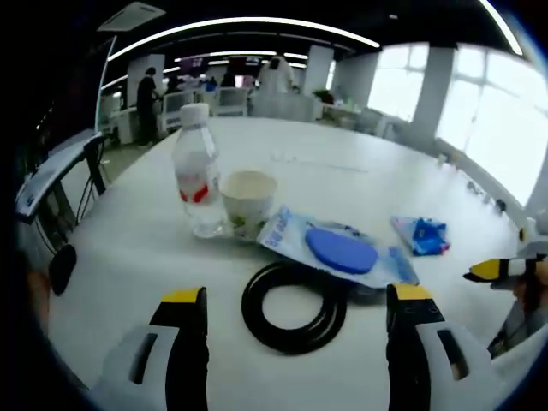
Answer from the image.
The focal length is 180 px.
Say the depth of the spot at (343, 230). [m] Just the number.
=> 0.29
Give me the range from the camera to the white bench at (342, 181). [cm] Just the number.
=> 44
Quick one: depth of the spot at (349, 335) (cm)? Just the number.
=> 16
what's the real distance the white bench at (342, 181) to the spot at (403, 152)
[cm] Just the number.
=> 76
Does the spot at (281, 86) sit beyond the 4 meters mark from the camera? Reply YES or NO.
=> NO
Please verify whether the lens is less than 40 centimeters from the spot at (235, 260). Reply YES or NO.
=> YES
